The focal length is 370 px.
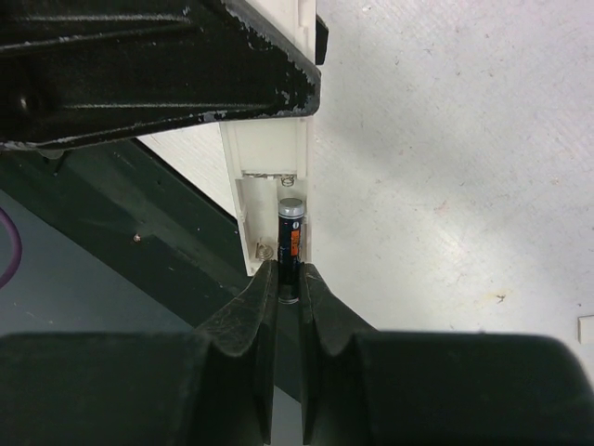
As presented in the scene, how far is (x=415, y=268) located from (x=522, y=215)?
0.295ft

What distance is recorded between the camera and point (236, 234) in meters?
0.322

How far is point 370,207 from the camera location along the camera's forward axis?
28.7cm

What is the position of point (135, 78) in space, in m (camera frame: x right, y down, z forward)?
(-0.039, -0.035, 0.088)

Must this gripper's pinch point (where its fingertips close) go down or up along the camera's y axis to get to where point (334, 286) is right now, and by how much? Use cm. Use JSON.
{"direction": "down", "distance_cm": 4.0}

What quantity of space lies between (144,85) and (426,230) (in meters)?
0.248

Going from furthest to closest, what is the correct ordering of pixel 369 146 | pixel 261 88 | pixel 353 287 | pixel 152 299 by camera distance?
pixel 152 299 > pixel 353 287 > pixel 369 146 > pixel 261 88

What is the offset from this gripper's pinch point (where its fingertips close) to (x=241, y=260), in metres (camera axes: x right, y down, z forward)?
(-0.046, 0.017, 0.185)

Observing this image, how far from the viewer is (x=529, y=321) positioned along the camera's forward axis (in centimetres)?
31.3

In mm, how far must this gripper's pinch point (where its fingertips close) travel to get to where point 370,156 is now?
148

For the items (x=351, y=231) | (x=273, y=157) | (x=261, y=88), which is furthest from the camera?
(x=351, y=231)

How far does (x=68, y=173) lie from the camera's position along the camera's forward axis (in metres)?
0.319

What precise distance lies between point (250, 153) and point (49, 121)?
55 millimetres

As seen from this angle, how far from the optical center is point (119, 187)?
318 millimetres

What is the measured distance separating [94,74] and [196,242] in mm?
254

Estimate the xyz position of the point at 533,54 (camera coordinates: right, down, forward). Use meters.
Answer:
(0.145, -0.102, 0.220)

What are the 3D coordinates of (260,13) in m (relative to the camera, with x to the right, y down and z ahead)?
(-0.008, -0.049, 0.085)

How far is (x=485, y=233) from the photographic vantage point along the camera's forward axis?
282 millimetres

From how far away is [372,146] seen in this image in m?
0.264

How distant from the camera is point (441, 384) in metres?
0.031

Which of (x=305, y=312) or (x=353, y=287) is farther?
(x=353, y=287)

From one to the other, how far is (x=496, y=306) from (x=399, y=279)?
0.086 meters

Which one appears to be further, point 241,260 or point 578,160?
point 241,260

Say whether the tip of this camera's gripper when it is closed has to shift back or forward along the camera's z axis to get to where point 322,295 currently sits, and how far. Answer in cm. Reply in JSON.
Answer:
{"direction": "back", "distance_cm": 4.7}

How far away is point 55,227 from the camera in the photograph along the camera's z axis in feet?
1.157

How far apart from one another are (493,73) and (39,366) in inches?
10.57
